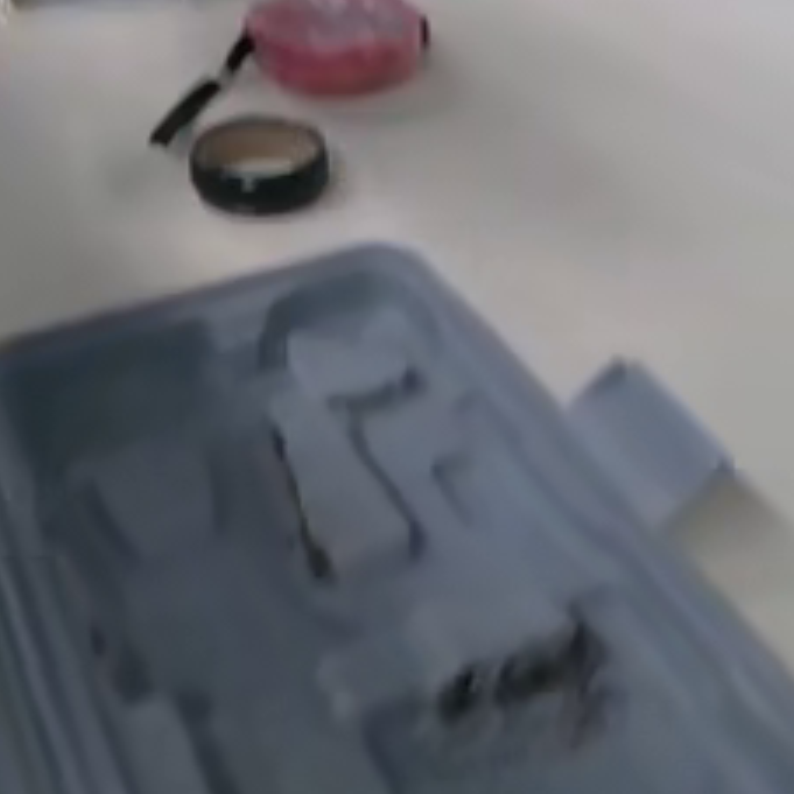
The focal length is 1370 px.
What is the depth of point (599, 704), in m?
0.260
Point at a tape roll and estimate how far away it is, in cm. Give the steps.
Pixel: (257, 162)
Opposite edges: (190, 166), (330, 166)
Apparent size = 330 − 190 = 140 px
True size ≈ 4.3 cm
Distance = focal length × true size / apparent size = 1370 × 4.3 / 140 = 42.1 cm
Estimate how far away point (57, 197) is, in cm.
43.3
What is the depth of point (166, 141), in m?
0.451
